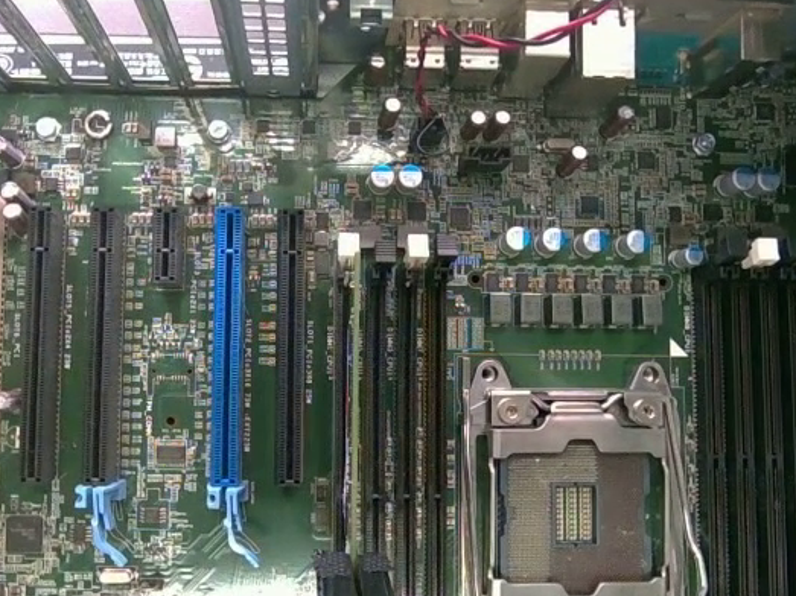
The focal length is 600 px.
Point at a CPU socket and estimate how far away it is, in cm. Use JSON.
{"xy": [579, 548], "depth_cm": 20.1}
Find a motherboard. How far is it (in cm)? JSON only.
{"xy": [230, 341], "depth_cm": 19.8}
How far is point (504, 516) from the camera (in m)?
0.200
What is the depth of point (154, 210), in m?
0.198
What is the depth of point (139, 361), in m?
0.203
